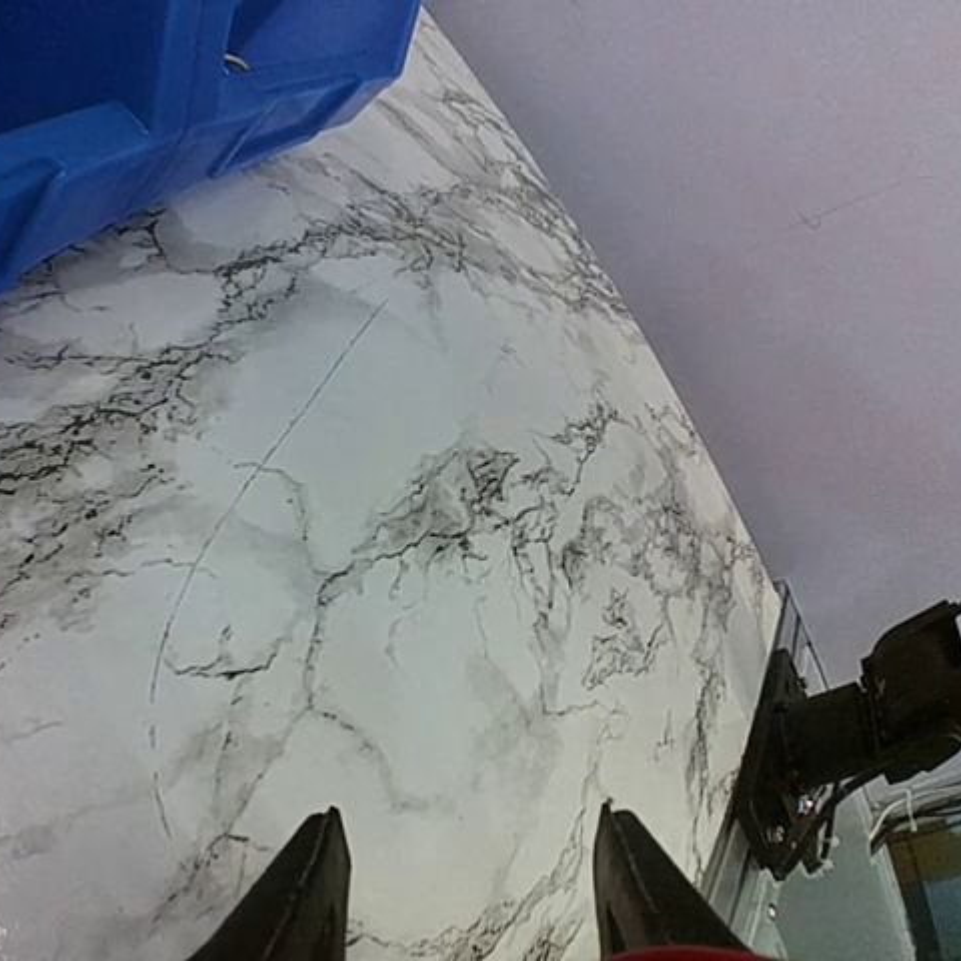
* **gap fingertips the blue bin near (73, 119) (centimetres):** 15
